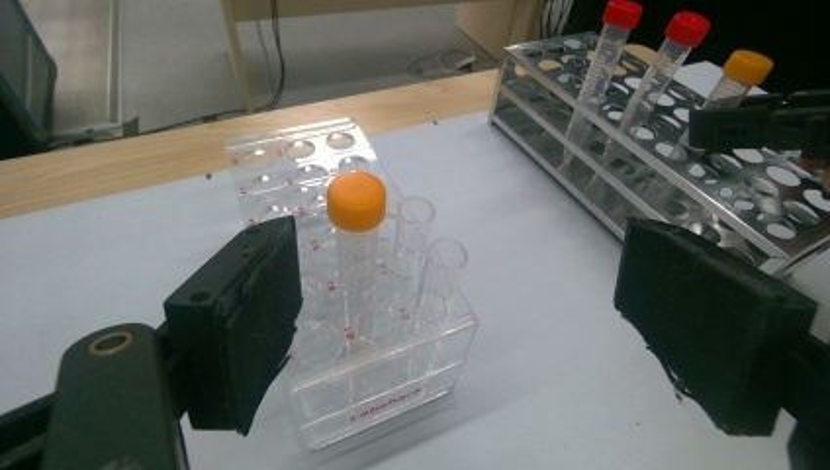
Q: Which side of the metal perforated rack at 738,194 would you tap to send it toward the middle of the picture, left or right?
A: Right.
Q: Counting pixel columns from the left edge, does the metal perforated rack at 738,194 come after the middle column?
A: Yes.
